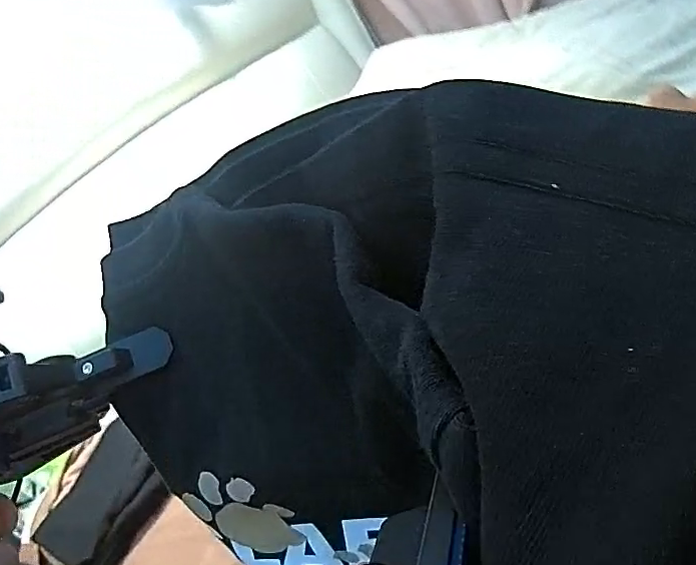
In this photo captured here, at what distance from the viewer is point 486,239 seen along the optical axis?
4.12 inches

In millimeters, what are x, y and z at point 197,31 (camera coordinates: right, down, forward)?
(-461, -708, 1727)

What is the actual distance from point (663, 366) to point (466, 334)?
32mm

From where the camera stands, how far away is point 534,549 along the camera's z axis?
0.270 ft

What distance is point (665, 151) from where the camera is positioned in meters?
0.091

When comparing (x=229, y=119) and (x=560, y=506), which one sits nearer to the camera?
(x=560, y=506)

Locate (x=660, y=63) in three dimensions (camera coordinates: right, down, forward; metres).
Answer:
(0.527, -0.395, 0.987)

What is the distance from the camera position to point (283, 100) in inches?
74.30

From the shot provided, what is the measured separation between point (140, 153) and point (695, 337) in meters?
1.673

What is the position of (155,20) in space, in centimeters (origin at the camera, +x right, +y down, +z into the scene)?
(-56.6, -71.2, 163.4)

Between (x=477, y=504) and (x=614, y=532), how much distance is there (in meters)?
0.025

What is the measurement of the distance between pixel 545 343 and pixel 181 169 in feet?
5.492

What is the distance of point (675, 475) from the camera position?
0.236 ft

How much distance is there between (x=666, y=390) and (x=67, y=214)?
1.570 meters

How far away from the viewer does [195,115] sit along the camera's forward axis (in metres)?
1.713

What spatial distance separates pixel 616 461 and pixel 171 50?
180.6cm

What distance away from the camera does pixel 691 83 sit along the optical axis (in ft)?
2.933

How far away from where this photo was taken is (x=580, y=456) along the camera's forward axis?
0.082m

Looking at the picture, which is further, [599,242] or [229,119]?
[229,119]

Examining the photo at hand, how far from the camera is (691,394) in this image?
0.246 ft
